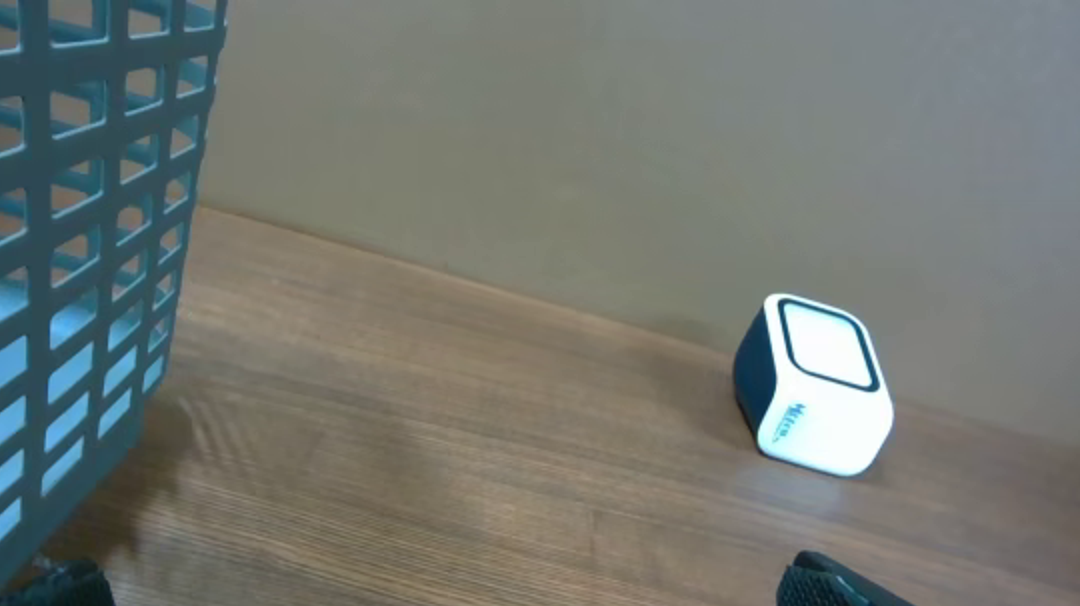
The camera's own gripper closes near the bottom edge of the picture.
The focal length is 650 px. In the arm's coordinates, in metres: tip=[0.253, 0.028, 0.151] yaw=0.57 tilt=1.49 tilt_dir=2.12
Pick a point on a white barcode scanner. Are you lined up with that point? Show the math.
White barcode scanner: pixel (815, 399)
Going straight down, the gripper lands: below the picture
Error right in the picture ≈ 0.292 m
Error up in the picture ≈ 0.314 m
Picture right, in the arm's axes = (cos(yaw), sin(yaw)) = (cos(0.57), sin(0.57)) = (0.842, 0.540)
Picture up, in the arm's axes = (-sin(yaw), cos(yaw)) = (-0.540, 0.842)
Move = error right × picture right + error up × picture up = 0.292 × (0.842, 0.540) + 0.314 × (-0.540, 0.842) = (0.076, 0.422) m
Target = tip + move = (0.253, 0.028) + (0.076, 0.422) = (0.329, 0.450) m
Distance to move = √(0.076² + 0.422²) = 0.429 m
Lined up (within 0.02 m)? 0.429 ≥ 0.02, so no
